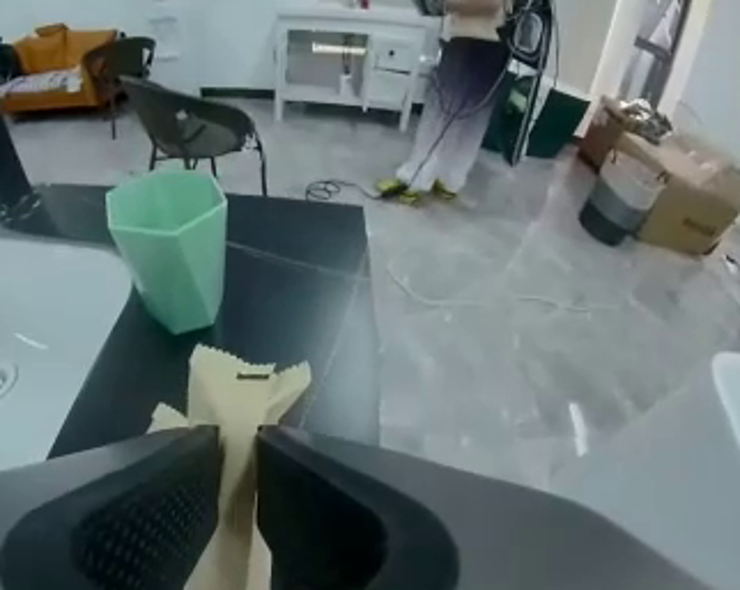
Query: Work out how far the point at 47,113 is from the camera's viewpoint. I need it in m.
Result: 1.96 meters.
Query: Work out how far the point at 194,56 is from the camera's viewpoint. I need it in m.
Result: 2.18 meters.
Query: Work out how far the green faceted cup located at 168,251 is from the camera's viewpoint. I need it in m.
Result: 0.15 meters.
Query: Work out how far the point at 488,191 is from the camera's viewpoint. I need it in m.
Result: 2.08 meters.
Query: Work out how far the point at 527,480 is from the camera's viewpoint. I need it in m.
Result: 1.02 meters.
